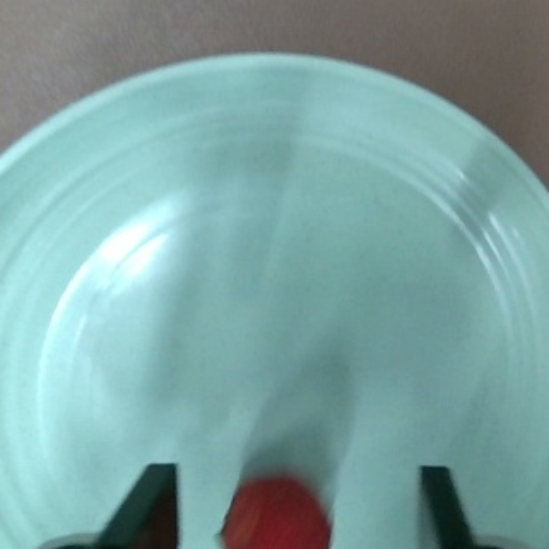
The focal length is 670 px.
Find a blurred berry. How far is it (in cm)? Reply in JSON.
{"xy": [277, 529], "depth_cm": 19.0}
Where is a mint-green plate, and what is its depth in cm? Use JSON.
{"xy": [45, 342], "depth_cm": 18.5}
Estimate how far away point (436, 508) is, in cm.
13.5
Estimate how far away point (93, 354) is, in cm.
18.9
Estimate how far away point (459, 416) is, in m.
0.21
